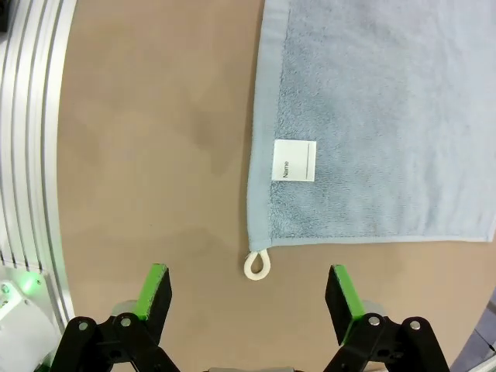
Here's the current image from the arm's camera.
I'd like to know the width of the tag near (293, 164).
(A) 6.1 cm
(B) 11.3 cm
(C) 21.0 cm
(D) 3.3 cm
(D)
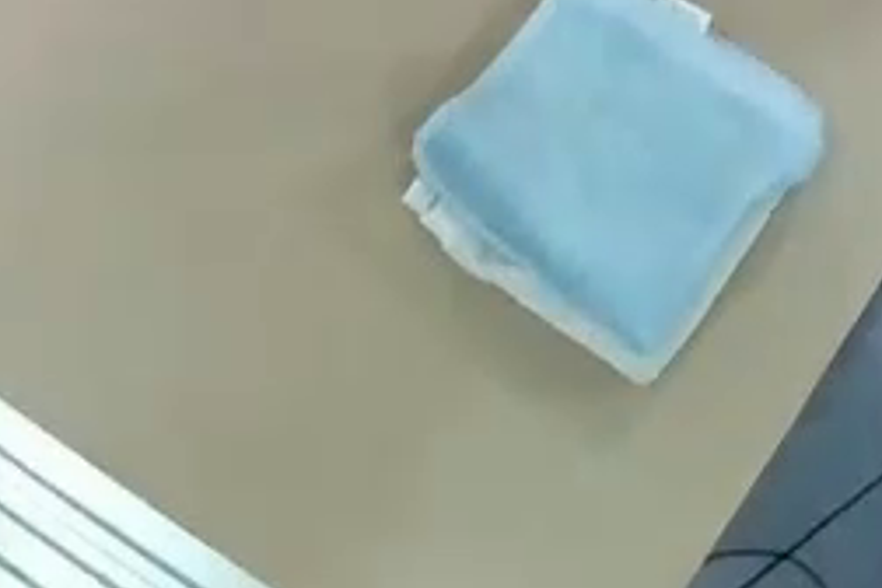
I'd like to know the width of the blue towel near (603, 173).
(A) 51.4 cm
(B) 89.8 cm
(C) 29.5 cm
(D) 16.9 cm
(D)
